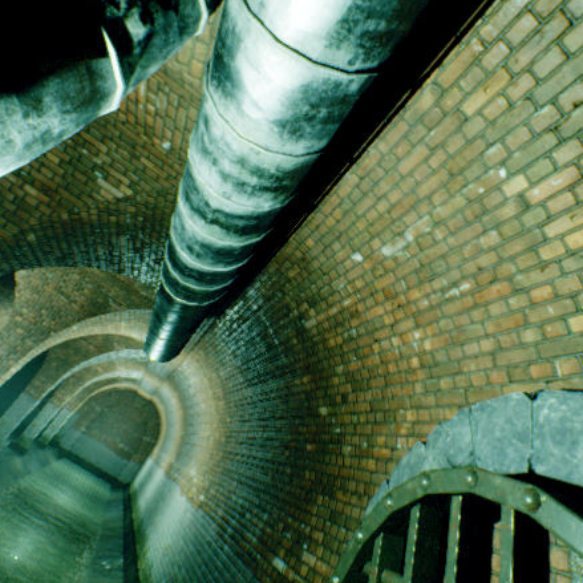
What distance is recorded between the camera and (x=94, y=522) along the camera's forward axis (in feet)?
50.9

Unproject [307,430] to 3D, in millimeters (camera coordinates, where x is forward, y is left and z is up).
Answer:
(5171, -216, -1602)

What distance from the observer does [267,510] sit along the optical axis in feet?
18.3

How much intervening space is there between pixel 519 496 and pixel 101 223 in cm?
491

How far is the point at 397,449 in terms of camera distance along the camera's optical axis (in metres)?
3.36

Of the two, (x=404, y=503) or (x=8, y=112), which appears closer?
(x=8, y=112)

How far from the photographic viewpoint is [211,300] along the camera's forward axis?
4049 millimetres

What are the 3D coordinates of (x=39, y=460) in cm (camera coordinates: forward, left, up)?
(1952, 1031, -683)

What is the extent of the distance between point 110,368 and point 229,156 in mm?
18117

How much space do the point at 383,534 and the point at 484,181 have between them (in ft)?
6.47

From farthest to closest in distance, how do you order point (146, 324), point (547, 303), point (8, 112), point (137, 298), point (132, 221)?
1. point (146, 324)
2. point (137, 298)
3. point (132, 221)
4. point (547, 303)
5. point (8, 112)

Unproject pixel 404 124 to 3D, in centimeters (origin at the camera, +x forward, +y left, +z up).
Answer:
(235, -67, 99)

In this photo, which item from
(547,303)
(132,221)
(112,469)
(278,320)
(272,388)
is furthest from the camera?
(112,469)

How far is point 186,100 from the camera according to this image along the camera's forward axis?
321cm

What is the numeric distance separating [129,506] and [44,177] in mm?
17267

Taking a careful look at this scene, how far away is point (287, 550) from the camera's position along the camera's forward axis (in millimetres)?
4549

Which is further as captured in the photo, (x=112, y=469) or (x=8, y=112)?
(x=112, y=469)

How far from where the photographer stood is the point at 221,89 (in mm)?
1596

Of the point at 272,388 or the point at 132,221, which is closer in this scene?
the point at 132,221

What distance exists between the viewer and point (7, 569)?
349 inches

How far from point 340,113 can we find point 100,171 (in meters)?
3.62

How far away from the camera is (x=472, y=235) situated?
7.86 feet

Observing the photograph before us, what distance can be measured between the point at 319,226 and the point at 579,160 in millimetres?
2153
